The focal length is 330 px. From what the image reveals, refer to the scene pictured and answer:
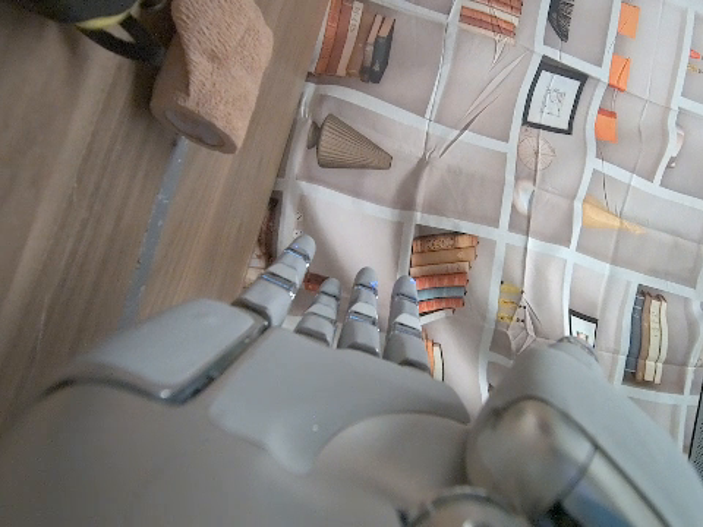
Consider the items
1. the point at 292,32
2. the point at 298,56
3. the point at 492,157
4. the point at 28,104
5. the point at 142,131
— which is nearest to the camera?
the point at 28,104

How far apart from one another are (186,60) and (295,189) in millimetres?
324

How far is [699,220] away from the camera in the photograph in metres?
0.548

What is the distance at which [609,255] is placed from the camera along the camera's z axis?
538 mm

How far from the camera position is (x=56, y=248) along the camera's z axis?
0.175 m

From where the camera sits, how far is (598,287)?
1.759 ft

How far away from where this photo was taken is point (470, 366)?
0.527 meters

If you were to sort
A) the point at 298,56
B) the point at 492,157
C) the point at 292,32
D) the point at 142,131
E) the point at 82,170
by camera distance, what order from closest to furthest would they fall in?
1. the point at 82,170
2. the point at 142,131
3. the point at 292,32
4. the point at 298,56
5. the point at 492,157

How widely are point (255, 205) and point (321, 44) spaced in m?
0.273

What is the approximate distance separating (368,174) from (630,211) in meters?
0.484

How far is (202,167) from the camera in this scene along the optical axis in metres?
0.291

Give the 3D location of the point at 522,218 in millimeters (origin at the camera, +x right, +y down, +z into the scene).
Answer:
(285, -69, 511)

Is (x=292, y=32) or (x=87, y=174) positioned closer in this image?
(x=87, y=174)

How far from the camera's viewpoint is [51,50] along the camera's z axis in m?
0.148

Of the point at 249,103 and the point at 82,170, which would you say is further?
the point at 249,103

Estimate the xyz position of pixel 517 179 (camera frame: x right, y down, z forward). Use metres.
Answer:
(0.282, -0.132, 0.522)

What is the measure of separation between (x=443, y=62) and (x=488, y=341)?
1.433 ft

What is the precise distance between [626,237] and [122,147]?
71.7cm

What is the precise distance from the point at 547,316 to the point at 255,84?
509 mm

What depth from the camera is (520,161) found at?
20.83 inches

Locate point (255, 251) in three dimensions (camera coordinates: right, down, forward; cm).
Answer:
(-13.9, -1.7, 51.1)

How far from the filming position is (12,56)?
0.445 ft
